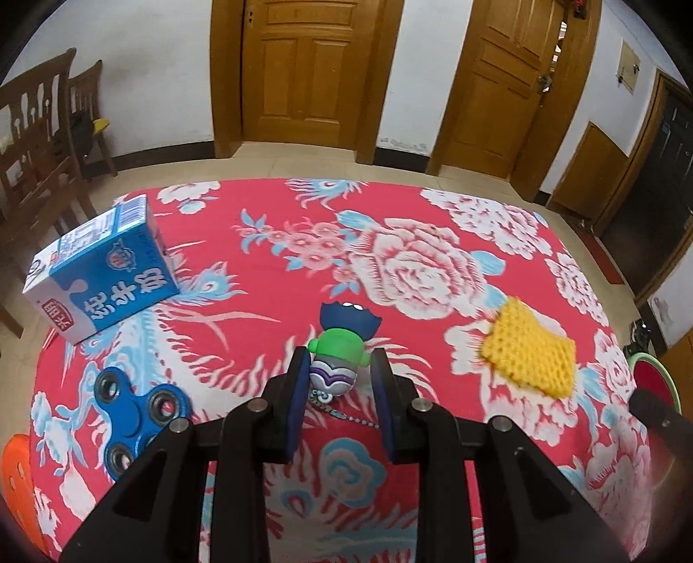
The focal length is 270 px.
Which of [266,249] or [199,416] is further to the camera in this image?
[266,249]

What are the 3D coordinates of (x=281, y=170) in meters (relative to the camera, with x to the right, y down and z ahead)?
(-0.341, -0.637, 1.341)

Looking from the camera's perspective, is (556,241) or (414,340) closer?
(414,340)

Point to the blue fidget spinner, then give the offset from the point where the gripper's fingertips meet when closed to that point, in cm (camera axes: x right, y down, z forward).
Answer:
[139,412], offset (-10.7, 3.1, -3.3)

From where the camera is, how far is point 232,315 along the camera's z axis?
0.155 meters

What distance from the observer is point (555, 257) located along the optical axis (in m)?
0.249

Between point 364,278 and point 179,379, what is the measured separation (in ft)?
0.450

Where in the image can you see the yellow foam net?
(531,354)

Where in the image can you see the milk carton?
(102, 271)

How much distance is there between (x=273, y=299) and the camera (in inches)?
6.54

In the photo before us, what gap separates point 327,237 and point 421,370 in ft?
0.405

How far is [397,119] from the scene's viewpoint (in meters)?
1.273

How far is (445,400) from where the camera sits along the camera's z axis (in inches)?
5.32

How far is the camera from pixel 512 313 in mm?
159

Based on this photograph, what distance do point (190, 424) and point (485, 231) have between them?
29.0cm

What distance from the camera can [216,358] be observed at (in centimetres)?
13.5

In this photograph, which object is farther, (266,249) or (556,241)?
(556,241)

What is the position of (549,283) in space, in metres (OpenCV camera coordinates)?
(0.213, -0.004, 0.215)

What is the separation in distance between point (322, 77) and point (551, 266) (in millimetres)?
1623

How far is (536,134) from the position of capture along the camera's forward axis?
1370mm
